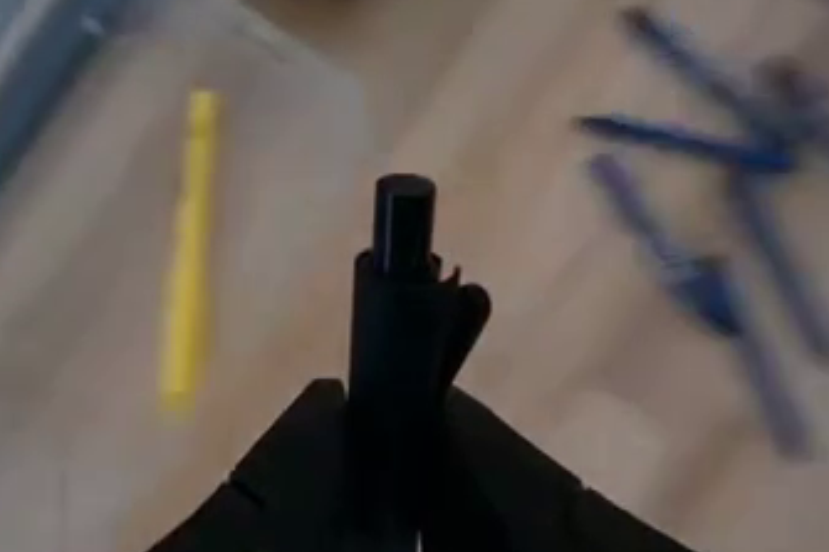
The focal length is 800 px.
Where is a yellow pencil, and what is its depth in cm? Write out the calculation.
Position in the image: (184, 248)
Endpoints: (178, 412), (199, 90)
Size in the image = sqrt((199 - 178)^2 + (412 - 90)^2) = 323 px
True size ≈ 13.5 cm
Depth = focal length * true size / size in the image = 800 * 13.5 / 323 = 33.4 cm
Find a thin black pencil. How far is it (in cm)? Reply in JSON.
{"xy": [387, 372], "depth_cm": 9.3}
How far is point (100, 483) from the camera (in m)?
0.34
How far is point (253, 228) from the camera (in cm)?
33.6
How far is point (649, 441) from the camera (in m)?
0.32
